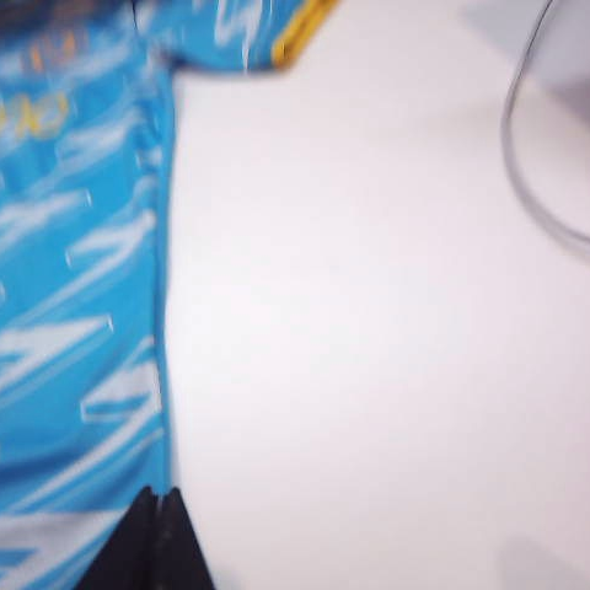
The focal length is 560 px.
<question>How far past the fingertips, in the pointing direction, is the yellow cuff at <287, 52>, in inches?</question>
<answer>16.5</answer>
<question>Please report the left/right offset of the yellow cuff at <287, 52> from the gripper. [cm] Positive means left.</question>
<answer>-5.5</answer>
